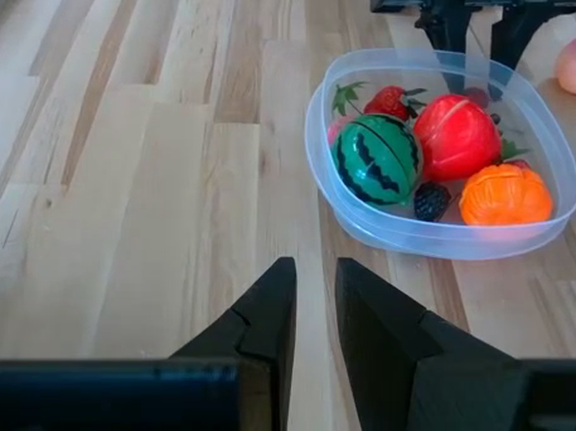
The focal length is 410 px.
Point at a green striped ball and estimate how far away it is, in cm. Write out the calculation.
Position in the image: (376, 158)
Edges: (373, 113), (377, 206)
Span in the image = sqrt((377 - 373)**2 + (206 - 113)**2) = 93 px
Actual span ~ 5.7 cm
Distance = focal length * actual span / span in the image = 410 * 5.7 / 93 = 25.1 cm
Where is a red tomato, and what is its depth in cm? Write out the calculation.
Position in the image: (455, 136)
Edges: (447, 95), (467, 177)
Span in the image = sqrt((467 - 447)**2 + (177 - 95)**2) = 84 px
Actual span ~ 5.4 cm
Distance = focal length * actual span / span in the image = 410 * 5.4 / 84 = 26.4 cm
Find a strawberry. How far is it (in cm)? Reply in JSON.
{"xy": [386, 101], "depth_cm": 30.2}
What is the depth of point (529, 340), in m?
0.245
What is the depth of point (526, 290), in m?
0.263
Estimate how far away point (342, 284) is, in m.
0.095
